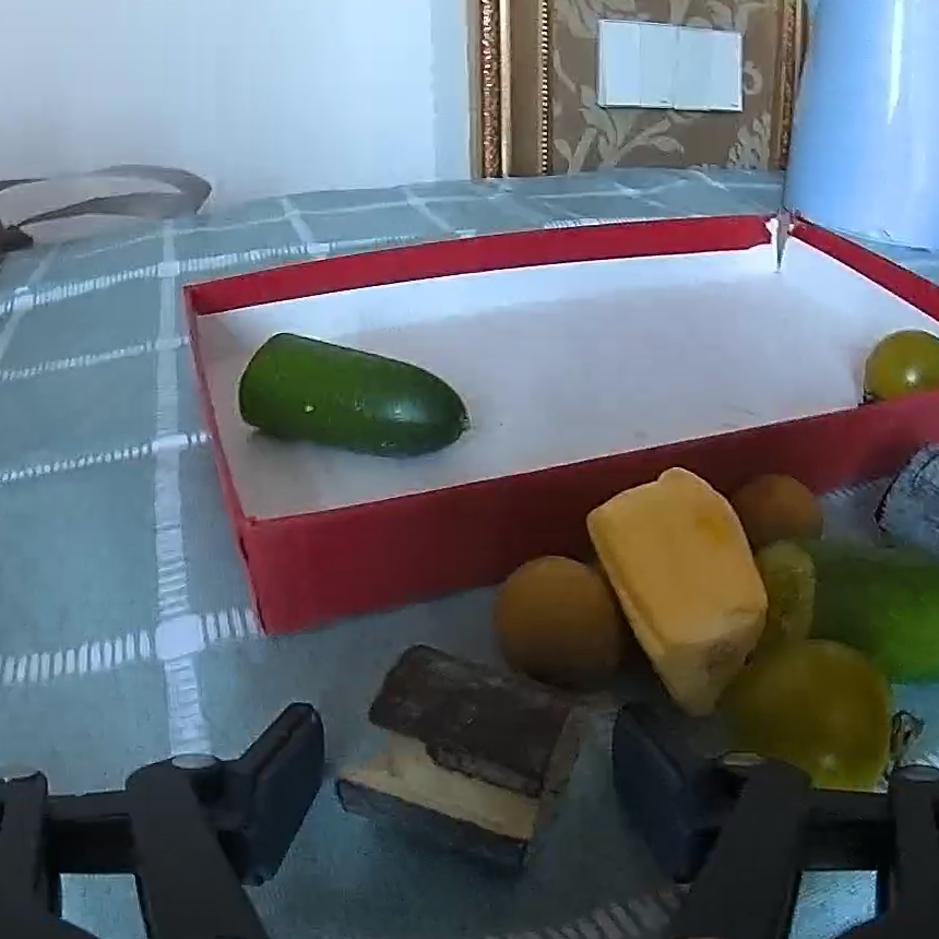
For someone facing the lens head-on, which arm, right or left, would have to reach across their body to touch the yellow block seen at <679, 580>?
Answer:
right
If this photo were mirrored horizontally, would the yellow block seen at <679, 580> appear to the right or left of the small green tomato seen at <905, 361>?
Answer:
right
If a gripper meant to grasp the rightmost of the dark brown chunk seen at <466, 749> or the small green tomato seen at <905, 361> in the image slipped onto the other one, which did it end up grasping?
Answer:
the dark brown chunk
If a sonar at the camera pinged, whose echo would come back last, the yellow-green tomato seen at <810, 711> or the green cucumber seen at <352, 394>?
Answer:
the green cucumber
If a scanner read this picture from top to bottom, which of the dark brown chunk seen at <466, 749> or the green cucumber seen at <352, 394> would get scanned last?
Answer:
the dark brown chunk
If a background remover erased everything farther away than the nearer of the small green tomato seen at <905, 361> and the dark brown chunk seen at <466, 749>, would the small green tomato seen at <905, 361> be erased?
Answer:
yes
